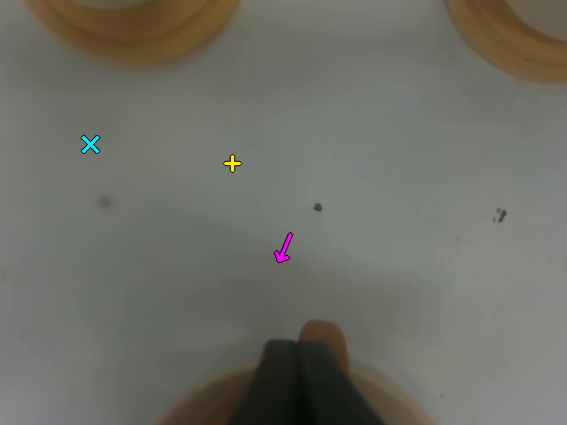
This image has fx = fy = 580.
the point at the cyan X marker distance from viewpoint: 18.0 centimetres
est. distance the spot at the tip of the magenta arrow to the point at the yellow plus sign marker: 3.4 centimetres
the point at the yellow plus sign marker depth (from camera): 18.0 centimetres
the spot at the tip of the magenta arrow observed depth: 18.2 centimetres
